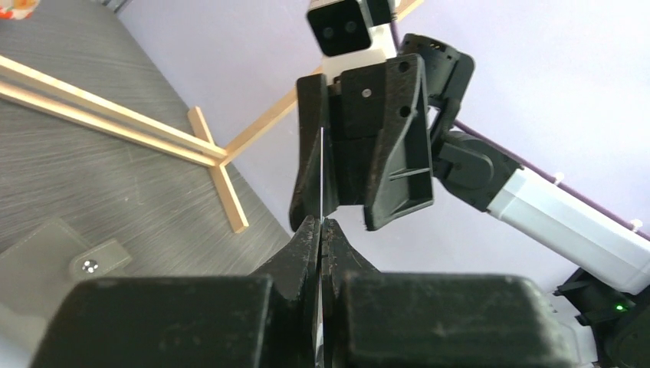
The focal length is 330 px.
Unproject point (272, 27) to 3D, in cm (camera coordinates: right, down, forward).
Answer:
(-10.0, -30.3, 63.2)

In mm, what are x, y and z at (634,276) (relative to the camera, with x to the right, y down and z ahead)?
(302, 88, 320)

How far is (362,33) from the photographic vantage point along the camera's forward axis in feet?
0.772

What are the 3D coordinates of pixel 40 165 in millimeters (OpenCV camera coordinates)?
(-279, -20, 321)

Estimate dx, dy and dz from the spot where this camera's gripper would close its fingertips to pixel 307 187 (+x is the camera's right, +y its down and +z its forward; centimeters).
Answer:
(-0.7, -1.7, 4.5)

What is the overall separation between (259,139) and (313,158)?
1.652ft

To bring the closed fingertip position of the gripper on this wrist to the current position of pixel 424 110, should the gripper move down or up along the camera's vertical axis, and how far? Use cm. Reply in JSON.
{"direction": "up", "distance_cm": 6.7}

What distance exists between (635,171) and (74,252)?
80.6 centimetres

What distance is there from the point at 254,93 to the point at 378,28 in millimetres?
468

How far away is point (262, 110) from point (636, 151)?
680 mm

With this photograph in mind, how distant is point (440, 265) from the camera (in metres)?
0.705

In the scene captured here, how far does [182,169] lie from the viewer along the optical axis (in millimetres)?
512

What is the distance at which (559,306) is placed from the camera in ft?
1.231

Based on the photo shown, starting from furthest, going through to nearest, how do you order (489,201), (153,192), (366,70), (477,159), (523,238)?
(523,238) → (153,192) → (489,201) → (477,159) → (366,70)

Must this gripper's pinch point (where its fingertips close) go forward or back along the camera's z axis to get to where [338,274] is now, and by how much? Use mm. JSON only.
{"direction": "back", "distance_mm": 67}

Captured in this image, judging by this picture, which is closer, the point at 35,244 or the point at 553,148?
the point at 35,244

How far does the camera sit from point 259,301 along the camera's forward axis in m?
0.035

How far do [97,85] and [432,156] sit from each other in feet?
1.535

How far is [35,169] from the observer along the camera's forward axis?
0.315 metres

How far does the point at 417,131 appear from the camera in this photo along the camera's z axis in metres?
0.217

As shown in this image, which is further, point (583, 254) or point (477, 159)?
point (583, 254)

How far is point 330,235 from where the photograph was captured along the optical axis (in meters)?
0.118

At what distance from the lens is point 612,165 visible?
57.7 cm

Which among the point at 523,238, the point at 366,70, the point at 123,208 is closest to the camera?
the point at 366,70

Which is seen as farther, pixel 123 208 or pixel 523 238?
pixel 523 238

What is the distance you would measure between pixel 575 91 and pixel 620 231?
353mm

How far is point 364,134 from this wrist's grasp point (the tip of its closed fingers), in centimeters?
10.8
